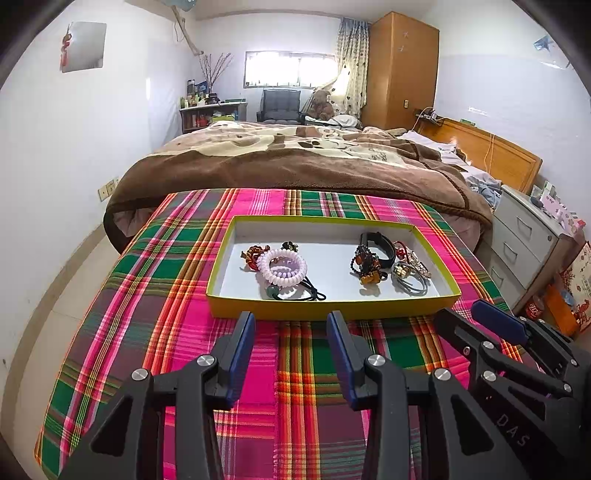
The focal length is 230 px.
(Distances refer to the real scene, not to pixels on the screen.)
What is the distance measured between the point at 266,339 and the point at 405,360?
13.8cm

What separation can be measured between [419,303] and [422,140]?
74.73 inches

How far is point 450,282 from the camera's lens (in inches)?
9.16

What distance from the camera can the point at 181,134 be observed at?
2145 mm

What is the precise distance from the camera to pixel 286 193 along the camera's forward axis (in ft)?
1.46

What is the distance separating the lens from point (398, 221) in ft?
1.29

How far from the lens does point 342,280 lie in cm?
26.5

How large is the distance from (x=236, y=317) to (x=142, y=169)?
79.2 centimetres

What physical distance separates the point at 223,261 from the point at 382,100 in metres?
2.45

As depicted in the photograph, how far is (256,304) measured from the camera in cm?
19.8

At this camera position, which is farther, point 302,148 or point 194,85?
point 194,85

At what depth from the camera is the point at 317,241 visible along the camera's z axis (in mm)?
322

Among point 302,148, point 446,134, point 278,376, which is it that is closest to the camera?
point 278,376

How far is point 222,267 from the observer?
0.25 meters

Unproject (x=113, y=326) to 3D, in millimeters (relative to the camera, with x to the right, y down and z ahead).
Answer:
(-198, 75, 185)

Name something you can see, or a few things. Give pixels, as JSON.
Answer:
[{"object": "pink coil bracelet", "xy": [282, 267]}, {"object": "yellow tray", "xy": [330, 306]}]

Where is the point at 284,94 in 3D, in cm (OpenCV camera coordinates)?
(-10.1, -199.1, 223.3)

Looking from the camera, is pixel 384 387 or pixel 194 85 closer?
pixel 384 387
